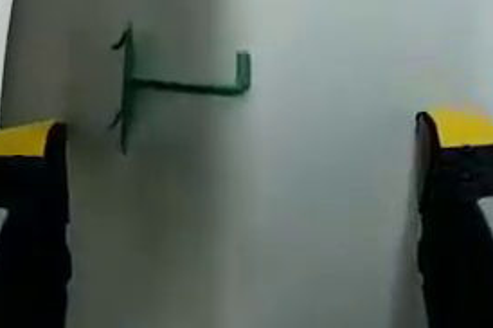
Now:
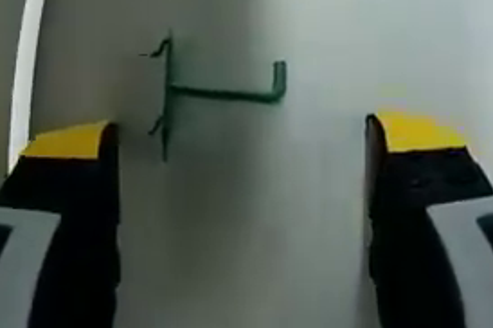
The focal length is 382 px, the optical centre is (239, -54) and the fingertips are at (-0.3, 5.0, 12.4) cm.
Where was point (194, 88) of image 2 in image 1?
[155, 81]
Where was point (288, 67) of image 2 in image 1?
[253, 59]
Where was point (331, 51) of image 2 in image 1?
[301, 41]
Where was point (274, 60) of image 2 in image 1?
[237, 51]
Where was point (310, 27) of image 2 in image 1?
[278, 17]
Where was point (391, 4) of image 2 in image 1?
out of view
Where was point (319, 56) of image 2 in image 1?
[288, 47]
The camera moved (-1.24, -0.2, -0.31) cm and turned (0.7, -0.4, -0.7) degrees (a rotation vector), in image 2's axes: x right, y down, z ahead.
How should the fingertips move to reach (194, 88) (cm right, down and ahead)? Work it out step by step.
Same point in image 1: (155, 81)
Lens distortion: too large to triangulate
Estimated depth ~ 12.7 cm
Right of the camera ~ -1.6 cm
Down from the camera ~ 5.0 cm
Offset = (right, down, depth) - fingertips = (-1.6, 5.0, 12.7) - (-0.3, 5.0, 12.4) = (-1.3, 0.0, 0.3) cm
Between the fingers? yes
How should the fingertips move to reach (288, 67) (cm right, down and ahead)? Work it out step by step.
Same point in image 1: (253, 59)
Lens distortion: small
With the camera's turn undone = (253, 59) rotated by (-0.7, 0.4, 0.7) degrees = (254, 64)
Parallax in x = 254 - 288 = -34 px
Pixels from centre = 254 - 239 = 15 px
Depth = (focal length * move right - pixels from centre * move ahead) / parallax = (382 * (-1.24) - 15 * (-0.31)) / (-34) = (-473.68 - (-4.65)) / (-34) = -469.03 / (-34) = 13.8 cm
Right of the camera ~ 1.9 cm
Down from the camera ~ 4.5 cm
Offset = (right, down, depth) - fingertips = (1.9, 4.5, 13.8) - (-0.3, 5.0, 12.4) = (2.2, -0.5, 1.4) cm
Between the fingers? maybe
